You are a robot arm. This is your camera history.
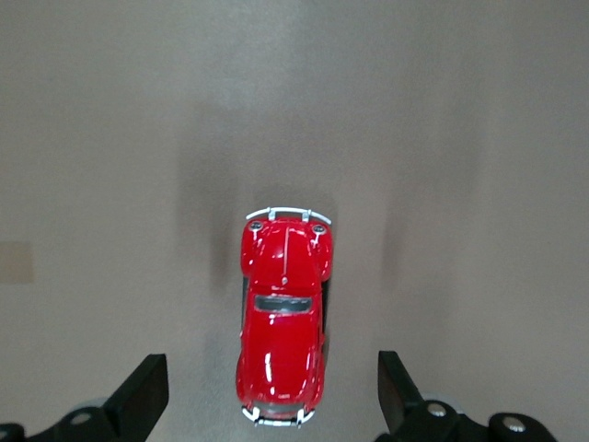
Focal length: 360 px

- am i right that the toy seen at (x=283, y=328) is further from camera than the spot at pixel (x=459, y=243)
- no
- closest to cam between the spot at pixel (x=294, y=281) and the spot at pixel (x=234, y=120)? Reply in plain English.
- That's the spot at pixel (x=294, y=281).
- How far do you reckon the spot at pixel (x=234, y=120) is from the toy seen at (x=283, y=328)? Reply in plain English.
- Best guess: 10.2 centimeters.
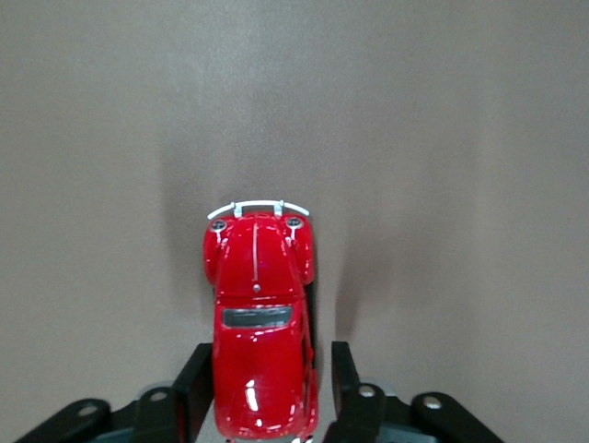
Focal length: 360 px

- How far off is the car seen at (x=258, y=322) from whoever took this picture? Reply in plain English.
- Looks like 12.5 centimeters.
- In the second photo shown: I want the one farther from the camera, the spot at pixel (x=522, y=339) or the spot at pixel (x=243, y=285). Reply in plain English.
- The spot at pixel (x=522, y=339) is more distant.
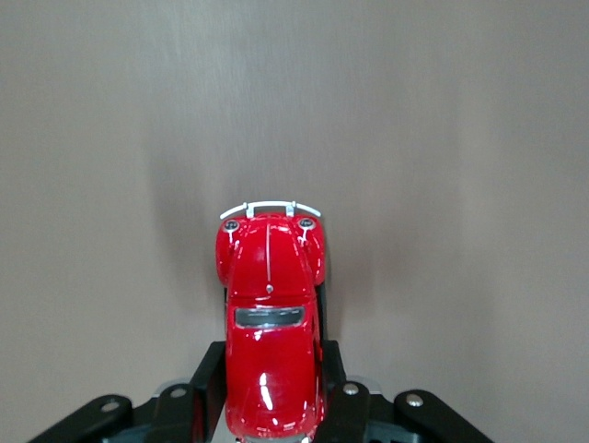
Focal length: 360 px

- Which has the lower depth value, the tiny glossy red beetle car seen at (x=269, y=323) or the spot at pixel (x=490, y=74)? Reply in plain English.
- The closer one is the tiny glossy red beetle car seen at (x=269, y=323).
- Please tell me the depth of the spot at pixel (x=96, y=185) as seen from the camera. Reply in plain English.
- Looks like 15.3 centimeters.
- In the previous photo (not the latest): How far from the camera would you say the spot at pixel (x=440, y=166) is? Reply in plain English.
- The depth is 15.3 centimeters.
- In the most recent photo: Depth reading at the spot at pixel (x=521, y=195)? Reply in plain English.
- The camera is 15.4 centimeters from the spot at pixel (x=521, y=195).
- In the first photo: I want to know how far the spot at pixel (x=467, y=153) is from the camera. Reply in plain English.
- That's 18.0 centimeters.
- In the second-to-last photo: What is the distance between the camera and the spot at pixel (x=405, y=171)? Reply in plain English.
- I'd say 15.3 centimeters.
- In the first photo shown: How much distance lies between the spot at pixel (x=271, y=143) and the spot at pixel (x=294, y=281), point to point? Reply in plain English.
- Somewhere around 7.0 centimeters.
